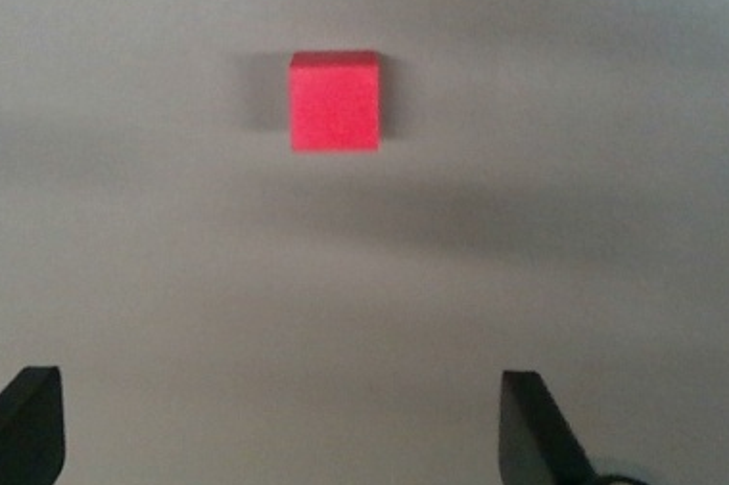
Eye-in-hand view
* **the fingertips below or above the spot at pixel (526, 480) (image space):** Above.
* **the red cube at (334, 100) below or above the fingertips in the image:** Above.
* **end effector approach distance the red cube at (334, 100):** 5 inches.
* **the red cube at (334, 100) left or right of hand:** Right.
